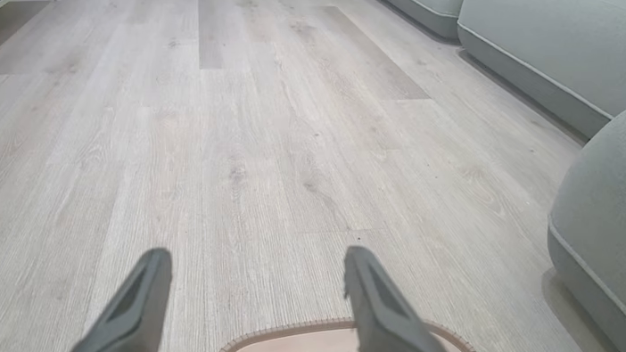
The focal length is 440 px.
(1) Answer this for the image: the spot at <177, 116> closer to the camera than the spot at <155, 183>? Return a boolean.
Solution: False
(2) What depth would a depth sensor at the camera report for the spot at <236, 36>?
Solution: Looks like 193 centimeters.
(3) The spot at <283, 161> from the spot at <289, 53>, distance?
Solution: I get 84 centimeters.
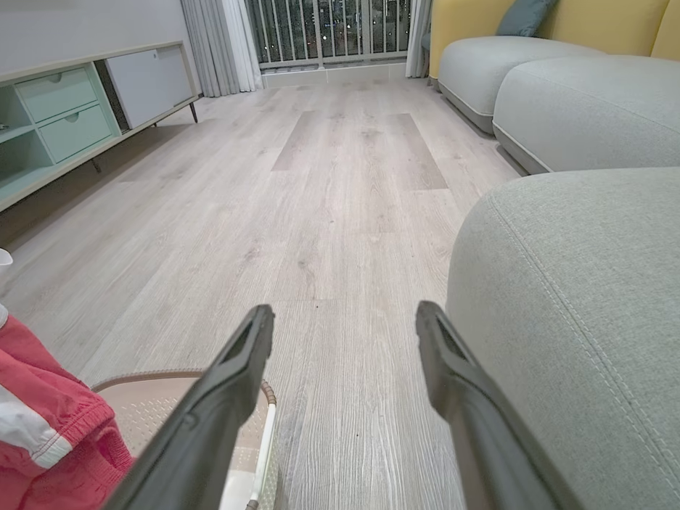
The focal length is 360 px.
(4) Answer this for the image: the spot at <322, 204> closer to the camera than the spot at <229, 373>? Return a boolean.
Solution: False
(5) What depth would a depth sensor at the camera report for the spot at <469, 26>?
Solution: Looks like 258 centimeters.
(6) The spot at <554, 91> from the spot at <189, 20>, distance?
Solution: I get 336 centimeters.
